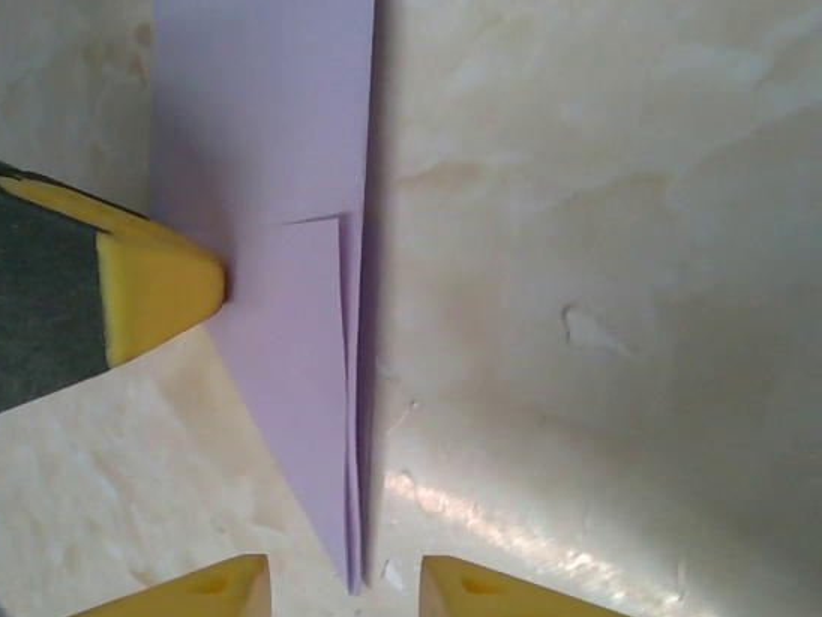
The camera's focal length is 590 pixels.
Input: In the photo, does the paper seen at (263, 78) appear to the left of the hand? Return a boolean.
Output: True
Input: From the gripper's perspective, how far above or below its aim is the paper seen at (263, 78)?
Output: 7.2 cm up
Input: What's the range from the camera to the paper seen at (263, 78)?
Output: 16.5 cm
